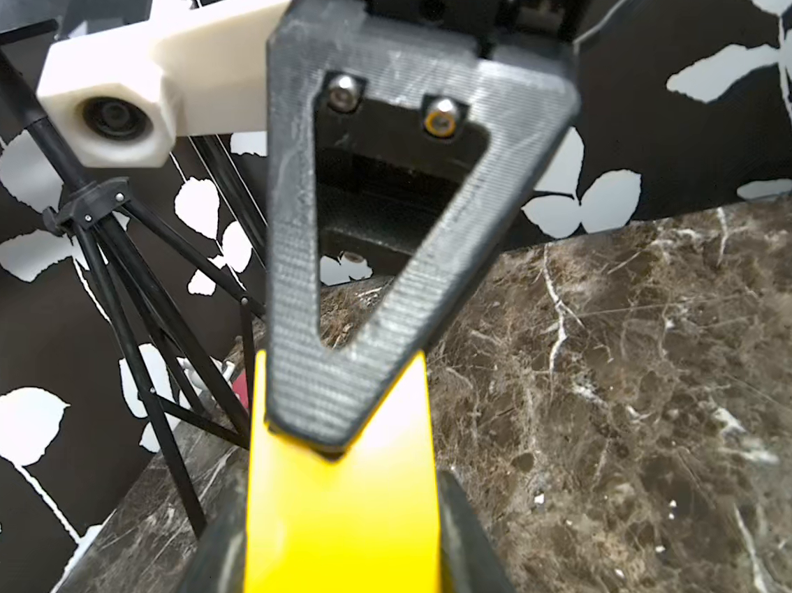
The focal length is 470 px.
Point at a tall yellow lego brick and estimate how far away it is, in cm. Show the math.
Pixel: (345, 518)
Endpoints: (247, 506), (437, 501)
Size in pixels = sqrt((437 - 247)^2 + (506 - 501)^2) = 190 px
Physical size ≈ 3.1 cm
Depth = focal length * physical size / size in pixels = 470 * 3.1 / 190 = 7.7 cm
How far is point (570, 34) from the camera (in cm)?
10.2
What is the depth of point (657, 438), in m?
0.330
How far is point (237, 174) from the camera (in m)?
0.835
